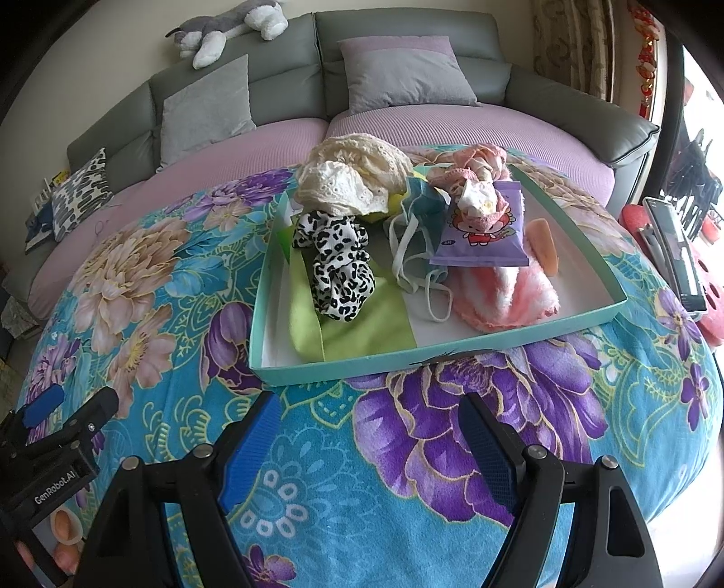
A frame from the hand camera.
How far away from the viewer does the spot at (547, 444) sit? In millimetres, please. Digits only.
135
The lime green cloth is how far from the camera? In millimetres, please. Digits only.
202
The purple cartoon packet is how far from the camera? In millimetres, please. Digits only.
163
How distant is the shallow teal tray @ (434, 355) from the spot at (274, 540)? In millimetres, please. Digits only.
153
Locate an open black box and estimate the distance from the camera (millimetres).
not found
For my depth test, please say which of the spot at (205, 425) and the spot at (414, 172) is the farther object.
spot at (414, 172)
